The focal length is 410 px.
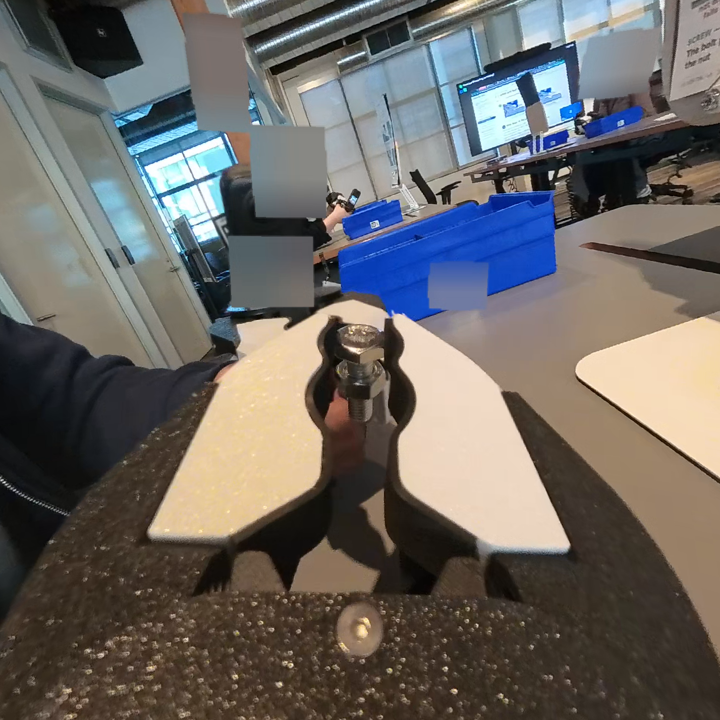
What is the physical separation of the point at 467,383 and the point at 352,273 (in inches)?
16.67

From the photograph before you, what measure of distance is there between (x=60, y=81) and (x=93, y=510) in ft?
14.115

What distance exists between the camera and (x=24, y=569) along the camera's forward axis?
291 millimetres

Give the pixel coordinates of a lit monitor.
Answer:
(516, 106)

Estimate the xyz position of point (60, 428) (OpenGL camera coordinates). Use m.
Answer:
(-0.266, -0.058, -0.361)

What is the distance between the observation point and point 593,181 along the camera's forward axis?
122.62 inches

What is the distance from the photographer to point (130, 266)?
10.461 feet

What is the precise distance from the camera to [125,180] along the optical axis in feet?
12.161

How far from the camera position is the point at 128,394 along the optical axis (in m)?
0.377

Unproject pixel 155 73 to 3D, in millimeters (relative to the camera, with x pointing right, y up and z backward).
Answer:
(-1919, 2706, -3672)

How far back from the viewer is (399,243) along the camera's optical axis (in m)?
0.692

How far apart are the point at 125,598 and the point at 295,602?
0.95 inches

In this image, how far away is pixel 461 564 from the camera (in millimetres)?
62

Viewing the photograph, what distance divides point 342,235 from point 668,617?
2280 millimetres

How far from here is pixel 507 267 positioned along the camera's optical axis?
52.0 centimetres
